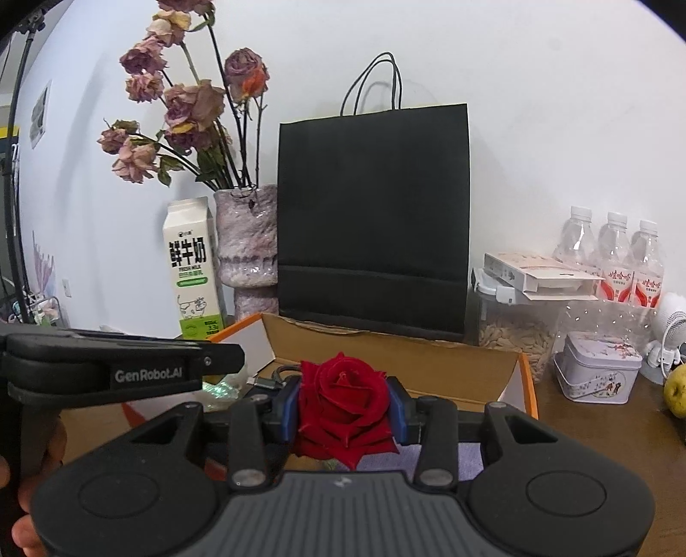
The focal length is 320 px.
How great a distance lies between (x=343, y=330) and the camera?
1.211 feet

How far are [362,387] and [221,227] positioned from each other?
39.4cm

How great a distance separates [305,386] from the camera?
0.407 ft

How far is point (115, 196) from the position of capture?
71.6 cm

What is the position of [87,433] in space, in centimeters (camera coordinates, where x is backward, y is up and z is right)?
(-25.8, -14.6, -29.9)

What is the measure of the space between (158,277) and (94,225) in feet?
1.39

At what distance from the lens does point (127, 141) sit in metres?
0.34

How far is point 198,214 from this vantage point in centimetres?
43.5

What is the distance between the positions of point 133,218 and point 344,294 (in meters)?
0.69

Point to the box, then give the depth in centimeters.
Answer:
(399, 356), 34.7 centimeters

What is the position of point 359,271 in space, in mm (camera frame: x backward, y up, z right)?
(-392, 46, 19)

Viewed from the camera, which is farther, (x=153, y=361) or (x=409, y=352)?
(x=409, y=352)

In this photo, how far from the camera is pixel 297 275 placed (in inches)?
16.80

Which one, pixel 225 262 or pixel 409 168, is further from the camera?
pixel 225 262

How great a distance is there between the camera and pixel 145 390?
0.09 metres

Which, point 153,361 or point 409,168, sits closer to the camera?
point 153,361

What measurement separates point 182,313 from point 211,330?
0.06 m

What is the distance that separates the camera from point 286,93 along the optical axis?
0.45m
